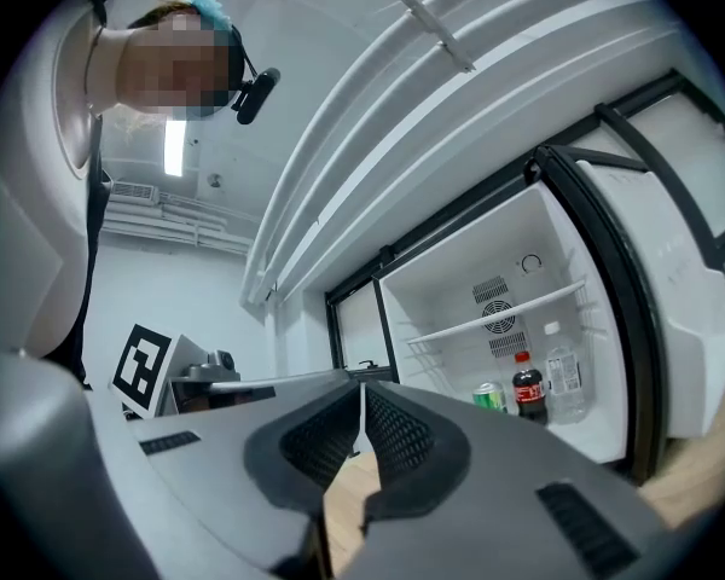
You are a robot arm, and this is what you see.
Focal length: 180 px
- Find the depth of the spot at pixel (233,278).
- about 228.1 centimetres
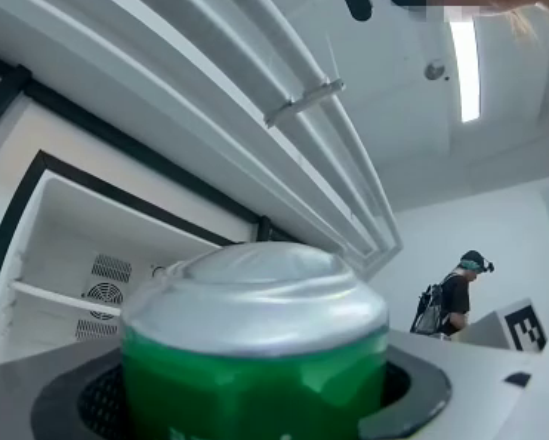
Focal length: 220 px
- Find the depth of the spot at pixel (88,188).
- about 24.3 centimetres
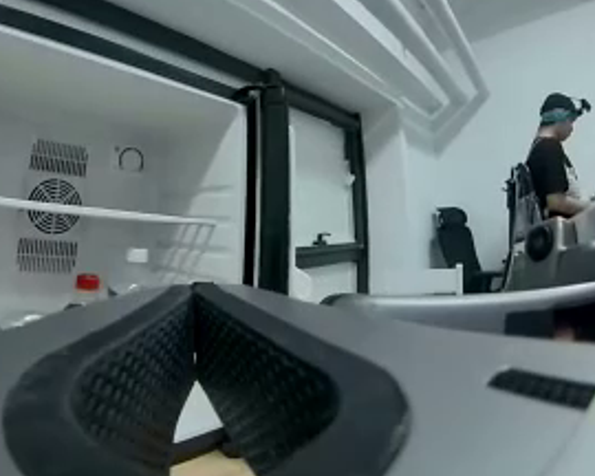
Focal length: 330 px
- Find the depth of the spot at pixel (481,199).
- about 268.7 centimetres
